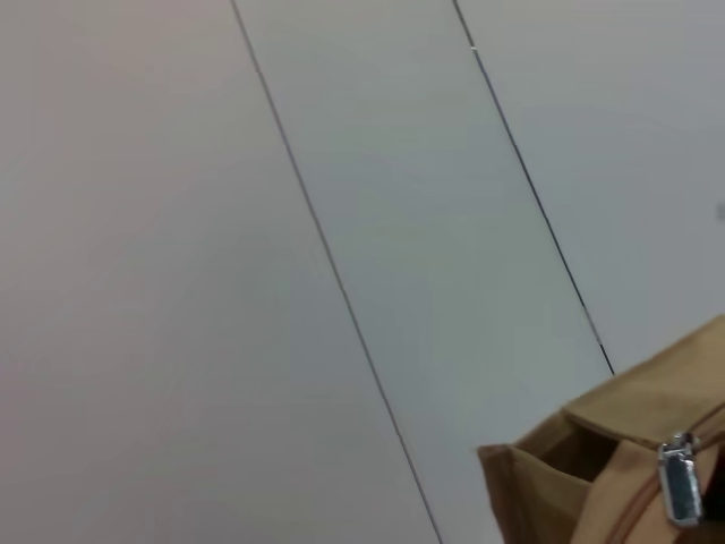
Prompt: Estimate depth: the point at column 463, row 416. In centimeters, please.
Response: 64.4 cm

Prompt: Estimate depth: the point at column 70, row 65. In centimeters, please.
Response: 47.5 cm

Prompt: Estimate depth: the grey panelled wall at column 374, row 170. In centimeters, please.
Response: 68.6 cm

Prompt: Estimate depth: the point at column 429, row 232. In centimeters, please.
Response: 71.8 cm

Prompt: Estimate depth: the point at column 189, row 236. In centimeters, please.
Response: 49.9 cm

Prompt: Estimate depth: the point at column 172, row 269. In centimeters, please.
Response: 48.0 cm

